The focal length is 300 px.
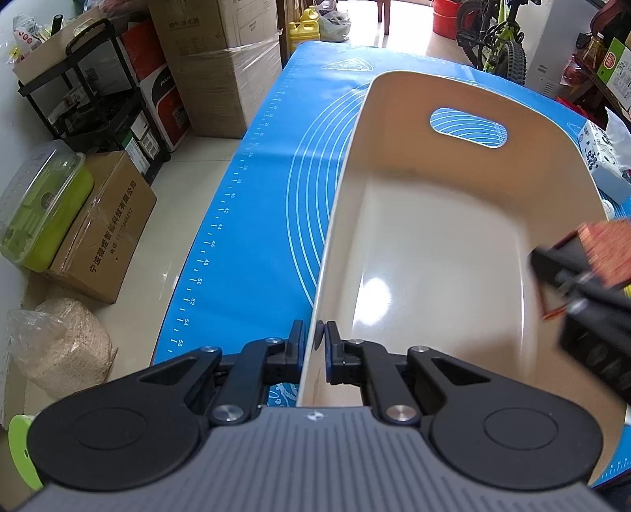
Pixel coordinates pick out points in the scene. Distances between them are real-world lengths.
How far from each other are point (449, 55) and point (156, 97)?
1.63m

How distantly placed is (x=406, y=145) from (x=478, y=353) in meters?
0.20

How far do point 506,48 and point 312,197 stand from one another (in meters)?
0.71

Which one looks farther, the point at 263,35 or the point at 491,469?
the point at 263,35

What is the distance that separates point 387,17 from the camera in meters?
1.33

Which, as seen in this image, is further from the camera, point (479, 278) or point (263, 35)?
point (263, 35)

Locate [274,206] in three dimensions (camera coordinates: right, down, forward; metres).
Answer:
(-0.041, -0.050, 0.285)

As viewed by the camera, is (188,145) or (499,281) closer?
(499,281)

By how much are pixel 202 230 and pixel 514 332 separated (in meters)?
0.31

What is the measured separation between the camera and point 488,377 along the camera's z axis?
6.7 cm

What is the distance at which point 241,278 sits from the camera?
0.25 m

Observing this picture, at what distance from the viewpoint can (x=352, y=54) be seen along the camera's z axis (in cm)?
43.4

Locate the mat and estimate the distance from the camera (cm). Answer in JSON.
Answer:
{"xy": [252, 244], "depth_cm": 26.7}

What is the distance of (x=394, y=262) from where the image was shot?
0.25 meters

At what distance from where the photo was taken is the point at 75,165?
1.737ft

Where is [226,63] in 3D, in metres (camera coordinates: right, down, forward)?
(-0.261, -0.565, 0.690)

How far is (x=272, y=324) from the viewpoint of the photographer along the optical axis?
0.23m

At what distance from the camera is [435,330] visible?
222 mm
